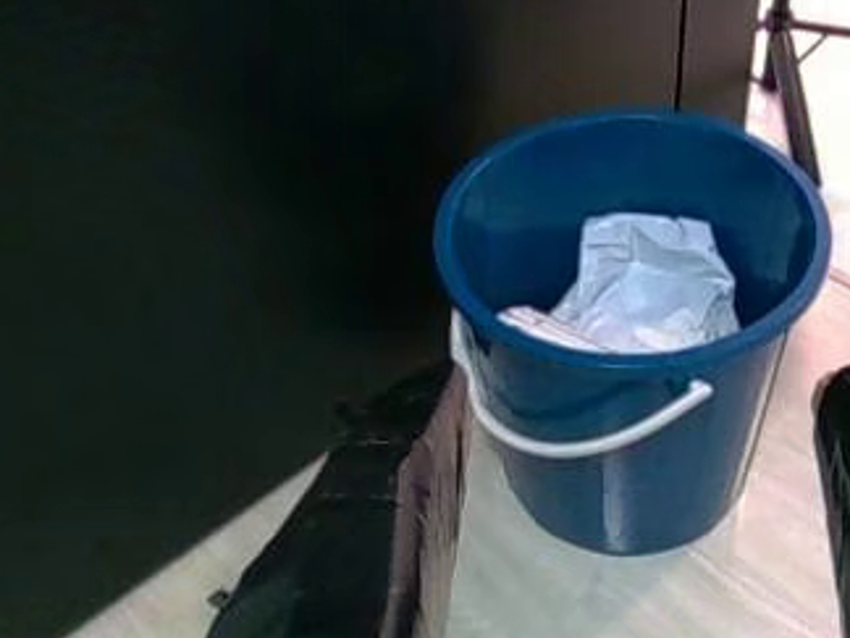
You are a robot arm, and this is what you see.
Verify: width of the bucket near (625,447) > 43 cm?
no
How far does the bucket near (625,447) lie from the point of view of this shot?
around 74.7 cm
